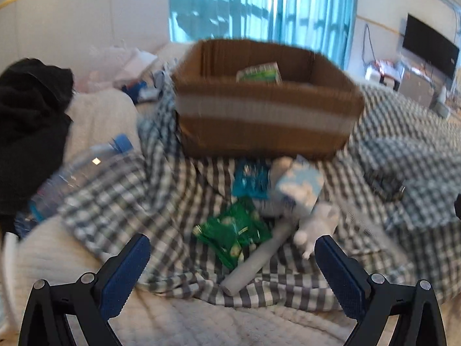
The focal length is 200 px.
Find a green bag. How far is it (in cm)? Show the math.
Position in the image: (233, 232)
Opposite edges: (212, 249), (260, 217)
Apparent span = √((260 - 212)² + (249 - 217)²) = 58 px
Real span ≈ 7.0 cm
Depth = focal length × real span / apparent span = 200 × 7.0 / 58 = 24.1 cm
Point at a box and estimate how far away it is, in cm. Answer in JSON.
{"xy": [266, 115], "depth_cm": 25.0}
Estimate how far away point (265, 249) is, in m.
0.229
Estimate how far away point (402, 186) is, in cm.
24.6
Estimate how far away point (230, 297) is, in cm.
18.8
